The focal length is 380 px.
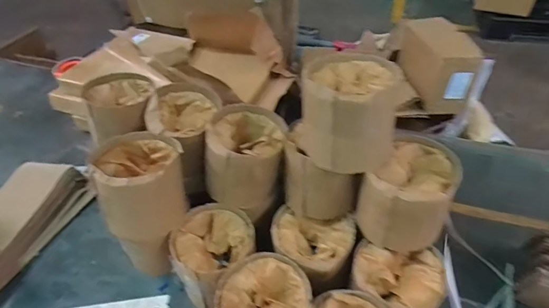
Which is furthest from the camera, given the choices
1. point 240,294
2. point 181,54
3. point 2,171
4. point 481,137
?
point 481,137

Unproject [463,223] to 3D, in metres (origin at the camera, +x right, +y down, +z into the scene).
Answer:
(0.338, 0.125, 0.689)

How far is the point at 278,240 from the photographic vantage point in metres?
0.55

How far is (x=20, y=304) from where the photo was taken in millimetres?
588

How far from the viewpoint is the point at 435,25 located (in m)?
0.87

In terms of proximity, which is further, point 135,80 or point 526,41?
point 526,41

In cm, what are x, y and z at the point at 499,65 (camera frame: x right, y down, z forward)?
(126.8, -50.2, 217.4)

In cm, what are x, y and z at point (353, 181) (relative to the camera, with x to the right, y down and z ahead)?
(11.0, 3.9, 53.8)

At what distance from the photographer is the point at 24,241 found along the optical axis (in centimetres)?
65.8

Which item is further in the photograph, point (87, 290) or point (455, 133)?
point (455, 133)

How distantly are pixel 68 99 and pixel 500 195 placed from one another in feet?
2.98

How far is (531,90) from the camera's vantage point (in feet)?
6.95

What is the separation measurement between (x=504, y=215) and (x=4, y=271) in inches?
33.64

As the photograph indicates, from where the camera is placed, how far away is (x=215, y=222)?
0.60 metres

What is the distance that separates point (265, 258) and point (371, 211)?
0.16 metres

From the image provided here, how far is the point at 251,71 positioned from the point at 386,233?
480 millimetres

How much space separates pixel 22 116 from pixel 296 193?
2.601 feet

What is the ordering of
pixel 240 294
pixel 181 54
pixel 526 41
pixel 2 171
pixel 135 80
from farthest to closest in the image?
pixel 526 41 → pixel 2 171 → pixel 135 80 → pixel 181 54 → pixel 240 294

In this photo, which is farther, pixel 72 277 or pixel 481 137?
pixel 481 137

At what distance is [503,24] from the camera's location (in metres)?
2.44

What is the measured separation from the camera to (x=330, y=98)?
0.44m

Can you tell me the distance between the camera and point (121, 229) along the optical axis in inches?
22.44

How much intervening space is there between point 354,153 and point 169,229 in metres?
0.29
